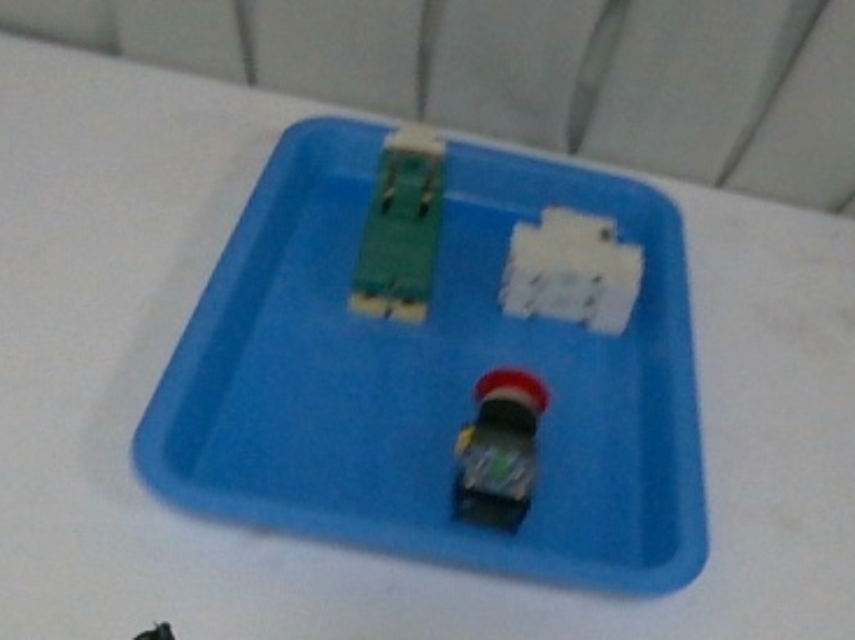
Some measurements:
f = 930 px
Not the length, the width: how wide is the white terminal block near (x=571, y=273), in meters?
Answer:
0.074 meters
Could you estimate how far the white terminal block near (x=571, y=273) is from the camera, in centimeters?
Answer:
51.5 centimeters
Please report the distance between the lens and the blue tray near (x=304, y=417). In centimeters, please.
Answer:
46.4 centimeters
